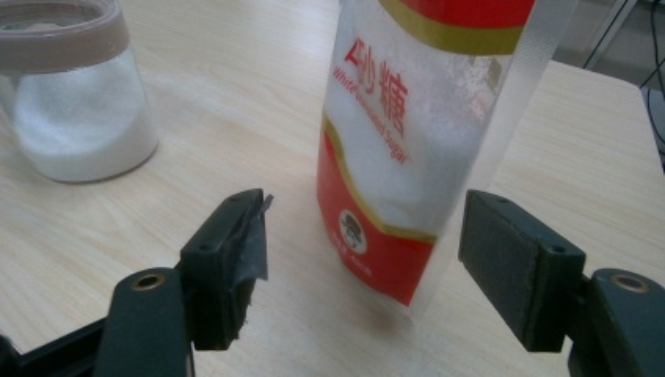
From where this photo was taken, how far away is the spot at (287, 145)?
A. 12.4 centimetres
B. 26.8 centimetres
B
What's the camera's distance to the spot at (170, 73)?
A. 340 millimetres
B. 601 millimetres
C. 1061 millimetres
A
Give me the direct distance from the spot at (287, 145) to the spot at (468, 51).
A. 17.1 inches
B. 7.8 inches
B
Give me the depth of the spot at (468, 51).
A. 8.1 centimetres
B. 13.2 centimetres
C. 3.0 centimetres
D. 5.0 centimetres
A
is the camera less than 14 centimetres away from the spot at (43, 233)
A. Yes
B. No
B
